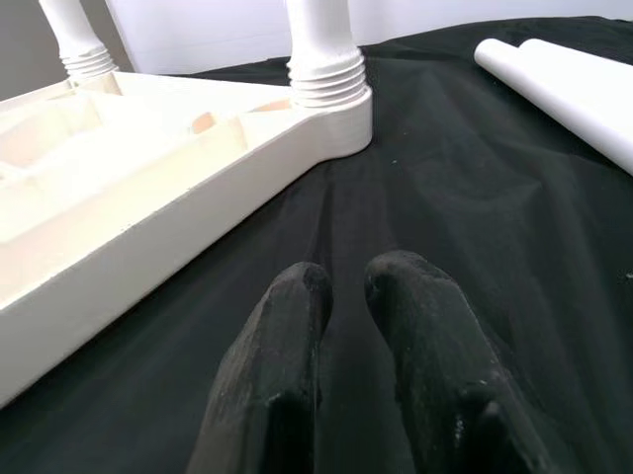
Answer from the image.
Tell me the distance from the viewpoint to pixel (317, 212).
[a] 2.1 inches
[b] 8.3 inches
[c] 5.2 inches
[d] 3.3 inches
[b]
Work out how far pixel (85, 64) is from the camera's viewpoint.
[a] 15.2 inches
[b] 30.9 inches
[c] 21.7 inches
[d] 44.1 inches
[a]
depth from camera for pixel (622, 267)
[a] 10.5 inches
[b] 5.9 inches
[b]
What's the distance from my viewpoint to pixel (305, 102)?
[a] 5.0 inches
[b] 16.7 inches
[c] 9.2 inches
[c]
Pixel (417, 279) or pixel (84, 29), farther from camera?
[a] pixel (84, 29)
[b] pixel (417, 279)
[a]
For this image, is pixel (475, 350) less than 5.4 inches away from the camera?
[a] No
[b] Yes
[b]
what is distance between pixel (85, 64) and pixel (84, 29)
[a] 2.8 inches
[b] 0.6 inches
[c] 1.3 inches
[c]
